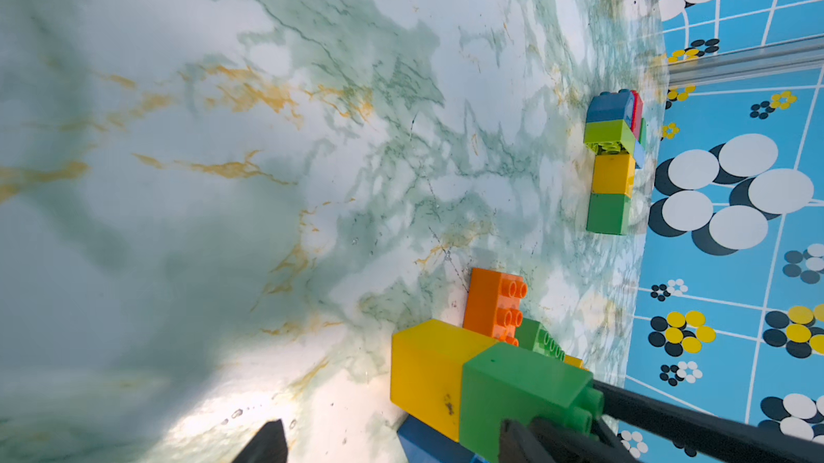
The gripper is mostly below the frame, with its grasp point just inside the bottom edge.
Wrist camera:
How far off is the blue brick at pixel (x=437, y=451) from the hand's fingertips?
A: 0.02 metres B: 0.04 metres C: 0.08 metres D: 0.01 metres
C

